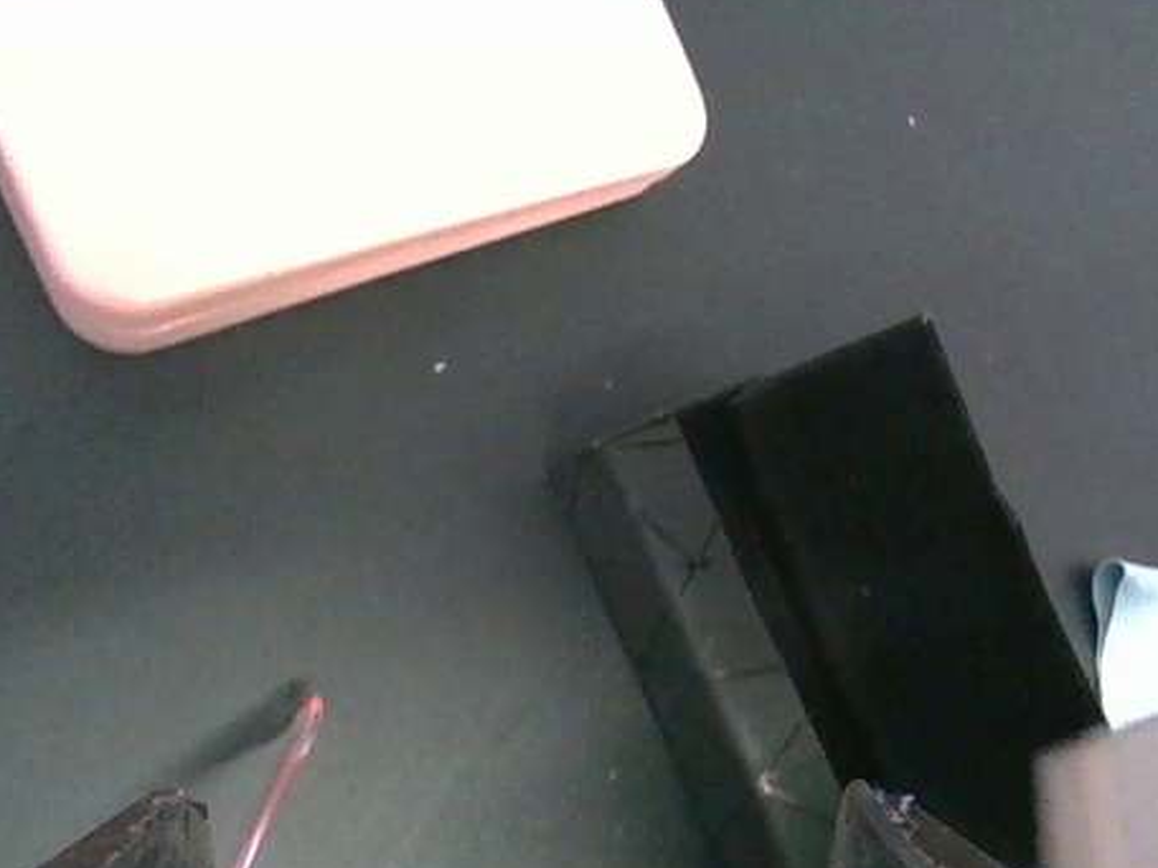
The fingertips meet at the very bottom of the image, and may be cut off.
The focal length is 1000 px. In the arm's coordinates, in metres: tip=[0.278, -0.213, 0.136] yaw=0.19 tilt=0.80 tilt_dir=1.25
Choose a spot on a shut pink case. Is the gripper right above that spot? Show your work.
Shut pink case: at (331, 115)
Spot straight below the gripper: (256, 785)
Offset right in the image ≈ -0.002 m
Offset up in the image ≈ 0.135 m
Image right, in the arm's axes = (cos(yaw), sin(yaw)) = (cos(0.19), sin(0.19)) = (0.982, 0.189)
Image up, in the arm's axes = (-sin(yaw), cos(yaw)) = (-0.189, 0.982)
Move = offset right × image right + offset up × image up = -0.002 × (0.982, 0.189) + 0.135 × (-0.189, 0.982) = (-0.027, 0.132) m
Target = tip + move = (0.278, -0.213) + (-0.027, 0.132) = (0.251, -0.081) m
Distance to move = √((-0.027)² + 0.132²) = 0.135 m
Lined up (within 0.02 m)? 0.135 ≥ 0.02, so no
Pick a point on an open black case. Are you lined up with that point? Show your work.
Open black case: at (826, 648)
Spot straight below the gripper: (256, 785)
Offset right in the image ≈ 0.128 m
Offset up in the image ≈ 0.031 m
Image right, in the arm's axes = (cos(yaw), sin(yaw)) = (cos(0.19), sin(0.19)) = (0.982, 0.189)
Image up, in the arm's axes = (-sin(yaw), cos(yaw)) = (-0.189, 0.982)
Move = offset right × image right + offset up × image up = 0.128 × (0.982, 0.189) + 0.031 × (-0.189, 0.982) = (0.120, 0.055) m
Target = tip + move = (0.278, -0.213) + (0.120, 0.055) = (0.398, -0.158) m
Distance to move = √(0.120² + 0.055²) = 0.132 m
Lined up (within 0.02 m)? 0.132 ≥ 0.02, so no
